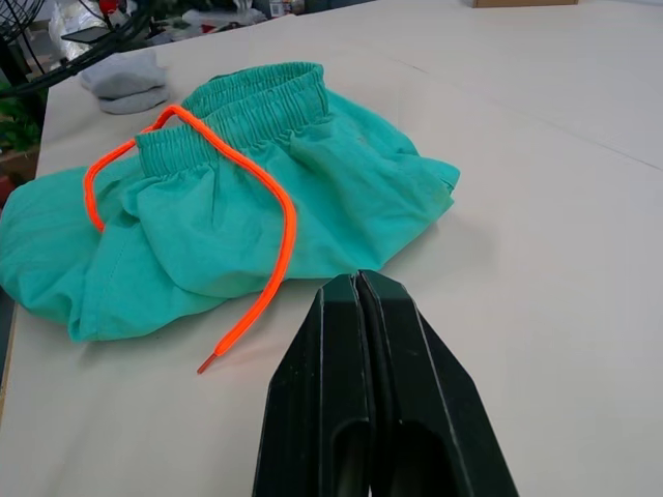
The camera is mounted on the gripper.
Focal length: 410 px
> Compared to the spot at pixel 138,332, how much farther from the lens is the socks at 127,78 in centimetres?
The socks at 127,78 is 27.2cm farther back.
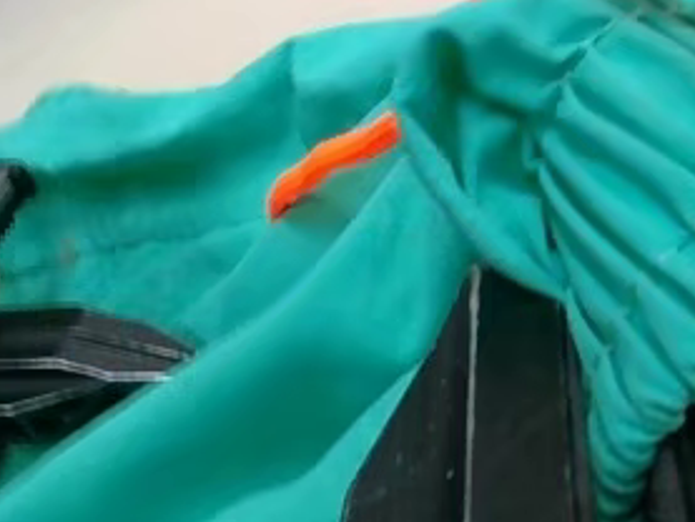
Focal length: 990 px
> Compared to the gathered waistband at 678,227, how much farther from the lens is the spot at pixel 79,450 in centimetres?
The spot at pixel 79,450 is 7.2cm farther back.
